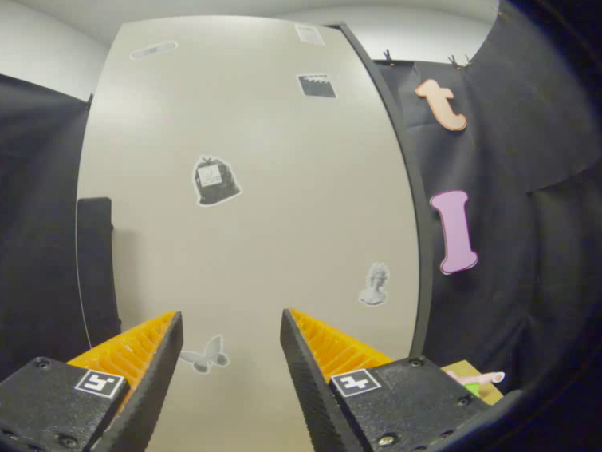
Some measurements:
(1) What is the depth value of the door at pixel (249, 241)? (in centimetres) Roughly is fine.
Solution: 26
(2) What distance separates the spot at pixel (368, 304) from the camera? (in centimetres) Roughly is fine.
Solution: 29
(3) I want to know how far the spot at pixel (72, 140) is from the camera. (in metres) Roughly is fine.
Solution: 0.72
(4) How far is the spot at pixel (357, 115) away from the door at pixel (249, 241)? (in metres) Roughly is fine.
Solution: 0.23
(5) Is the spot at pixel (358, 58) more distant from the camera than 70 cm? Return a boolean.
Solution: false
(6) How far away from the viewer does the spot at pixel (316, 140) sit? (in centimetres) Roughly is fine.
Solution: 29
